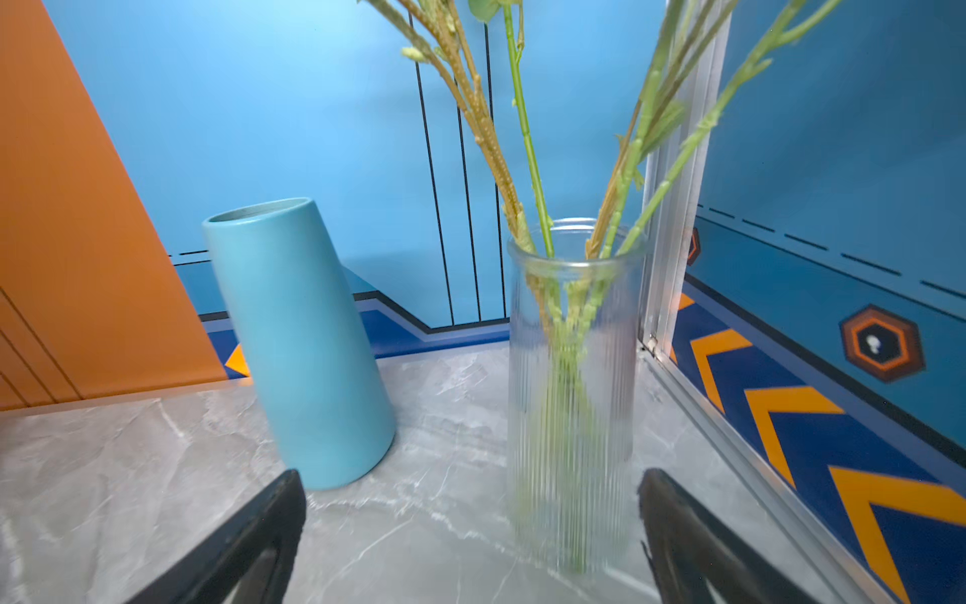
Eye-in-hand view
Along the approach direction, how far is the blue vase past the fingertips?
13.6 cm

Quick one: lateral offset from the jaws to the blue vase?
left by 11.6 cm

